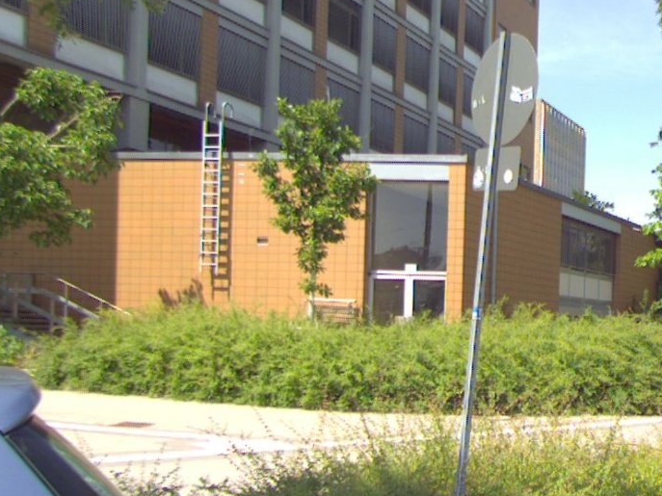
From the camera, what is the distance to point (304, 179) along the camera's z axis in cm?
1739

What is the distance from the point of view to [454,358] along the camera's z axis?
14288 mm

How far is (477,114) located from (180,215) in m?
20.5

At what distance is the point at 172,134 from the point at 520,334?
22.0 metres

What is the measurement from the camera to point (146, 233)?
25.9m

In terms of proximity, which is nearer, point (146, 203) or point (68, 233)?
point (68, 233)

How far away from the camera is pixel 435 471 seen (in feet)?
18.8

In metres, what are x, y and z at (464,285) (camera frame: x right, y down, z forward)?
(3.15, 0.83, 22.32)

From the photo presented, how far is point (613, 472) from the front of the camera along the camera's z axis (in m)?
6.43

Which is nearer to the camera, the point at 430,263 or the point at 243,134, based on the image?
the point at 430,263

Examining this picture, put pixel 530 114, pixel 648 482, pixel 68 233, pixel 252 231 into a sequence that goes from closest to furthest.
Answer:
1. pixel 530 114
2. pixel 648 482
3. pixel 68 233
4. pixel 252 231

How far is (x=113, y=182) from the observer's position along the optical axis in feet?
86.7

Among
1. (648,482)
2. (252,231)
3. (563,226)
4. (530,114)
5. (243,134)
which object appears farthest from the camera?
(243,134)

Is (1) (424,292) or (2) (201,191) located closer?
(2) (201,191)

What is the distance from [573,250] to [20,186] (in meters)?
15.6

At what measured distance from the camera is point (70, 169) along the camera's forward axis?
71.2ft

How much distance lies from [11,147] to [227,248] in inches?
213

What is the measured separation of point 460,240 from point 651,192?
4.55 meters

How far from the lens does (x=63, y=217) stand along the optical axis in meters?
22.0

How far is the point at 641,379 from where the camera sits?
565 inches

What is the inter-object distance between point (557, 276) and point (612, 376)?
1307 centimetres

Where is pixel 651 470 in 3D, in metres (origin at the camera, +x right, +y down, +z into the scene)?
(2.04, 1.36, 5.79)

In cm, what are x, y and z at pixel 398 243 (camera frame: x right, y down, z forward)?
(179, -12, 2515)
